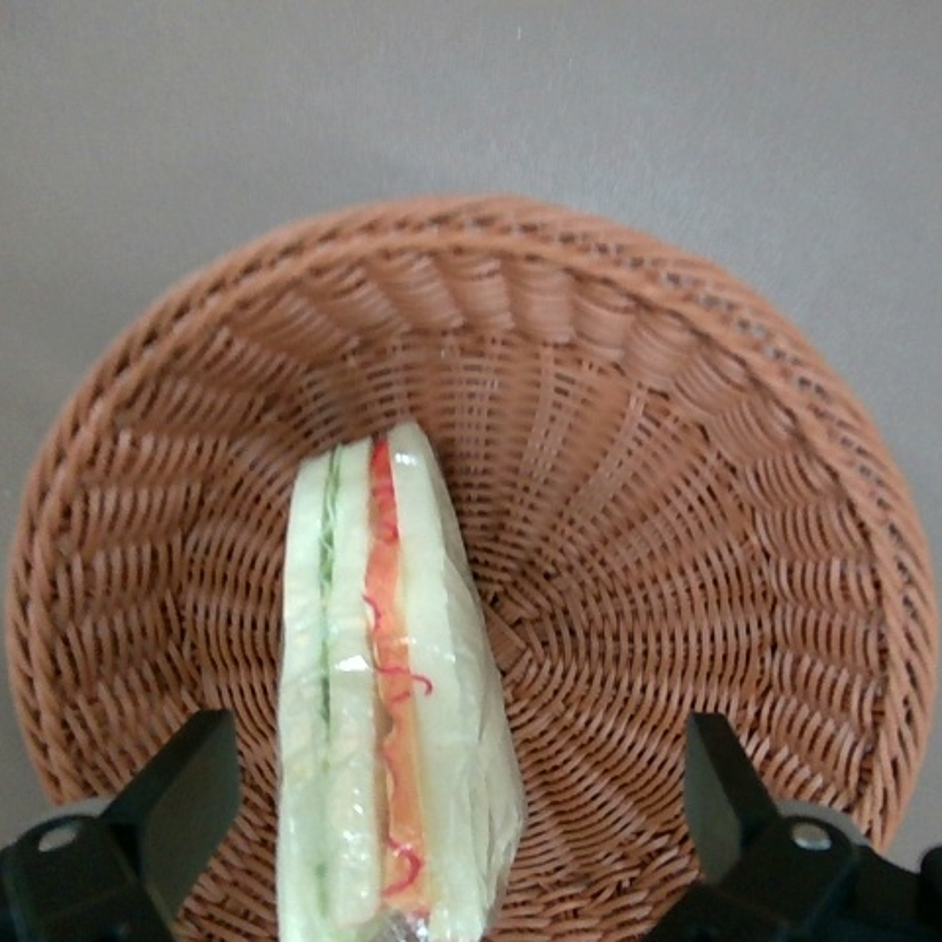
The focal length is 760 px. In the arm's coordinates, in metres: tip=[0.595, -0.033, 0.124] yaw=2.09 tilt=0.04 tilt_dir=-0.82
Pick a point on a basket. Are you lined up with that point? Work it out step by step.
Basket: pixel (713, 491)
Going straight down, the gripper lands at: (489, 619)
Error right in the image ≈ 0.074 m
Error up in the image ≈ 0.029 m
Image right, in the arm's axes = (cos(yaw), sin(yaw)) = (cos(2.09), sin(2.09)) = (-0.496, 0.868)
Image up, in the arm's axes = (-sin(yaw), cos(yaw)) = (-0.868, -0.496)
Move = error right · image right + error up · image up = 0.074 · (-0.496, 0.868) + 0.029 · (-0.868, -0.496) = (-0.062, 0.050) m
New position = tip + move = (0.595, -0.033) + (-0.062, 0.050) = (0.533, 0.017) m
Distance to move = √((-0.062)² + 0.050²) = 0.080 m
Lined up (within 0.02 m)? 0.080 ≥ 0.02, so no
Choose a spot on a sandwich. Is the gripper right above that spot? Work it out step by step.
Sandwich: pixel (381, 685)
Going straight down, the gripper lands at: (489, 619)
Error right in the image ≈ -0.028 m
Error up in the image ≈ -0.008 m
Image right, in the arm's axes = (cos(yaw), sin(yaw)) = (cos(2.09), sin(2.09)) = (-0.496, 0.868)
Image up, in the arm's axes = (-sin(yaw), cos(yaw)) = (-0.868, -0.496)
Move = error right · image right + error up · image up = -0.028 · (-0.496, 0.868) + (-0.008) · (-0.868, -0.496) = (0.021, -0.020) m
New position = tip + move = (0.595, -0.033) + (0.021, -0.020) = (0.616, -0.053) m
Distance to move = √(0.021² + (-0.020)²) = 0.029 m
Lined up (within 0.02 m)? 0.029 ≥ 0.02, so no
